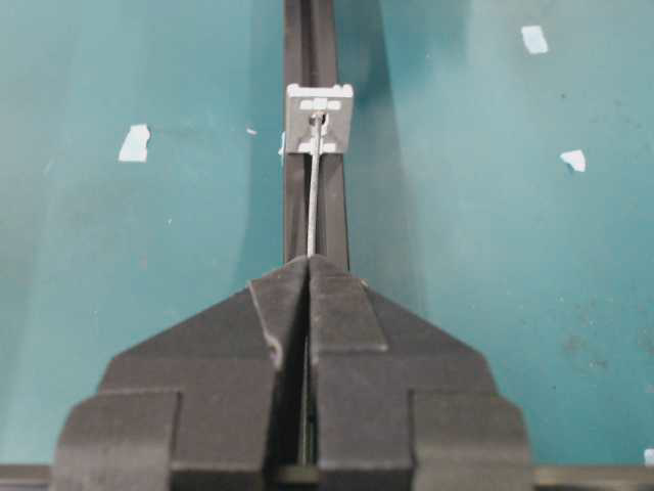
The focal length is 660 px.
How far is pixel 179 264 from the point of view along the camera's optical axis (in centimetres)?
23.8

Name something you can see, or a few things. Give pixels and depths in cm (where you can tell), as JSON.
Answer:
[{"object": "metal fitting", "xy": [319, 120], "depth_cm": 20.3}, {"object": "black rail", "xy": [309, 31], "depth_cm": 25.5}, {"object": "wire", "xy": [314, 199]}]

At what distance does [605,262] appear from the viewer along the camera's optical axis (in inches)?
9.78

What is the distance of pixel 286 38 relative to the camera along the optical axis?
9.76 inches

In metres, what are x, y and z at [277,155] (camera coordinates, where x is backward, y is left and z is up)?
(-0.266, 0.018, 0.040)

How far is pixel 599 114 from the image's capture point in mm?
288

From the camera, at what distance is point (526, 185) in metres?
0.265

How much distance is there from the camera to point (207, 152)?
10.41 inches

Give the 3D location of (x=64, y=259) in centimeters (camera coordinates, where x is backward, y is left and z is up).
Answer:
(-23.6, 9.2, -0.1)

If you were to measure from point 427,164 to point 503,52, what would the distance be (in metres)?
0.079

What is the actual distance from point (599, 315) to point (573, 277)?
0.016 metres

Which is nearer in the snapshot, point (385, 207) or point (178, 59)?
point (385, 207)

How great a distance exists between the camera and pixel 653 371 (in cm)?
22.7

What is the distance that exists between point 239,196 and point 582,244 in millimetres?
132

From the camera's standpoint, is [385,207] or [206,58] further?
[206,58]

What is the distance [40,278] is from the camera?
0.759 feet

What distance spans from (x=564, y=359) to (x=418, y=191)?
83mm

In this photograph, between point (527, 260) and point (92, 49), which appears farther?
point (92, 49)
